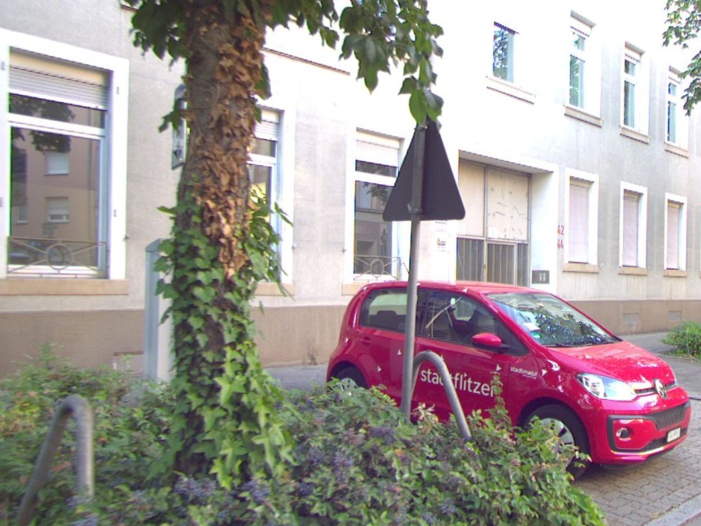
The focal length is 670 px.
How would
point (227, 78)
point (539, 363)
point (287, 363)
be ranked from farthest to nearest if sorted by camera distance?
point (287, 363) → point (539, 363) → point (227, 78)

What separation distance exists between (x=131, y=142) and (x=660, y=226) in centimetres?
1412

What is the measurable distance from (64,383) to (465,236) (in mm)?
9025

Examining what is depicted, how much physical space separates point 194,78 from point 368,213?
10647mm

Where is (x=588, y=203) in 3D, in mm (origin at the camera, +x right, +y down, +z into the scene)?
(5702, -1372, 15386)

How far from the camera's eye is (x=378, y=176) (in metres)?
11.4

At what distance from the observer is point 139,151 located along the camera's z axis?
8.89m

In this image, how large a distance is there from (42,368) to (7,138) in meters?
3.59

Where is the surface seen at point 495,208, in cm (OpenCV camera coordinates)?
(311, -112, 1402)

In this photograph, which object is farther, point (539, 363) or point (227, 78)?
point (539, 363)

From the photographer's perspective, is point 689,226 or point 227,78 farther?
point 689,226

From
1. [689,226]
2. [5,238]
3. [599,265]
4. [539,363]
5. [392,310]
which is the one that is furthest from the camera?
[689,226]

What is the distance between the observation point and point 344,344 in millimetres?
6857

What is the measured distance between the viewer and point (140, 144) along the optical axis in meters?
8.81

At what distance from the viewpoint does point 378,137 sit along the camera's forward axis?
1142cm

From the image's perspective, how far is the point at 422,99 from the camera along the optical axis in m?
2.92

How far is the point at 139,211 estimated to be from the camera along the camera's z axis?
8.83 m

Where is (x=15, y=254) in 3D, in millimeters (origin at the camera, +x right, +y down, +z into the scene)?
(-3754, -81, 8254)

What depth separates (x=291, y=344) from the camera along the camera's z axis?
398 inches

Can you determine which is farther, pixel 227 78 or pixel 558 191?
pixel 558 191

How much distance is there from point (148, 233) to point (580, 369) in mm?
5972

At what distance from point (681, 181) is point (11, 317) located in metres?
16.9

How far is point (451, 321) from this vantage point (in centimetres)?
643
